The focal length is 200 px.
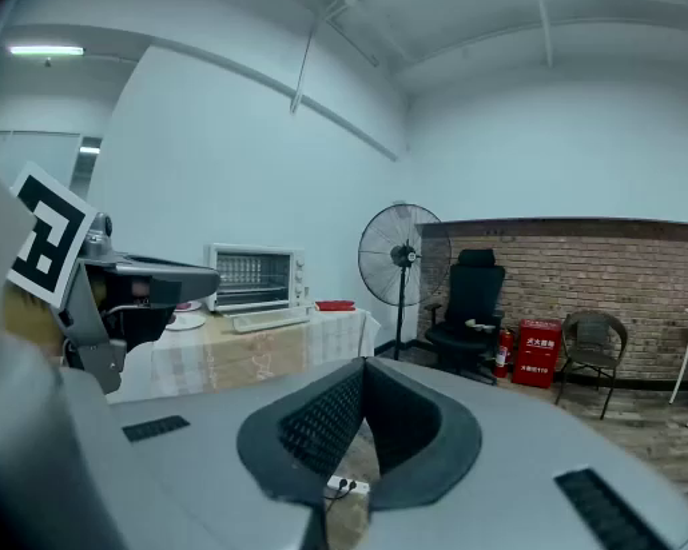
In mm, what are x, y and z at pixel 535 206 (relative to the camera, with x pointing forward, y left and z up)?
(1160, -1558, 547)

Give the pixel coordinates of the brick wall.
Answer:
(636, 274)

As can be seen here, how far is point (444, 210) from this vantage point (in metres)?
1.77

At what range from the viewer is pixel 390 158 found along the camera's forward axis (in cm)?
189.6

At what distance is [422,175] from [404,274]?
120.8cm

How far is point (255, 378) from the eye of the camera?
1.913 ft

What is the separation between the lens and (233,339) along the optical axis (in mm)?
540

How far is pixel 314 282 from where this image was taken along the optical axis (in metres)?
1.44

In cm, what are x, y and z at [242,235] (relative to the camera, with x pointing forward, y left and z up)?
(107.7, 57.5, 21.3)

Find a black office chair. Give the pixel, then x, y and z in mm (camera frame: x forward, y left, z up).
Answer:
[470,305], at (1572, -1116, -286)

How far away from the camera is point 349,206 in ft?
5.22

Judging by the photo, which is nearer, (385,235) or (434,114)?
(385,235)

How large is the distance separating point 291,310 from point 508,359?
5.943 feet

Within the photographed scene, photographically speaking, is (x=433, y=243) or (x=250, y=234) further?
(x=433, y=243)

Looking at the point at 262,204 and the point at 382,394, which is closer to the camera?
the point at 382,394

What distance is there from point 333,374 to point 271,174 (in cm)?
131.0

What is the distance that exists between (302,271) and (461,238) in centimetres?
166.1

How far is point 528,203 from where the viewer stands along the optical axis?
119.7cm

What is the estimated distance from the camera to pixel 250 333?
59.1 centimetres
